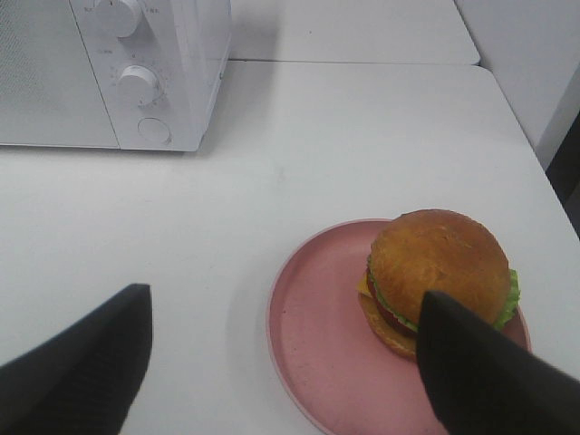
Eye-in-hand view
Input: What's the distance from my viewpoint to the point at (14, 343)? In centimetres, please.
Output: 37.8 centimetres
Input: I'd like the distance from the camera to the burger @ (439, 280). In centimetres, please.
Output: 30.8 centimetres
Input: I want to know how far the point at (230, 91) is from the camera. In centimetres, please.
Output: 63.2 centimetres
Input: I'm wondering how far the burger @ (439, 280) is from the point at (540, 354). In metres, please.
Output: 0.132 metres
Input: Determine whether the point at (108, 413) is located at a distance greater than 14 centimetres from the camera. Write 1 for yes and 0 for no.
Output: 0
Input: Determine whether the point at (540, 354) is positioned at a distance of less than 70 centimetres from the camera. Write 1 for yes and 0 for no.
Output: 1
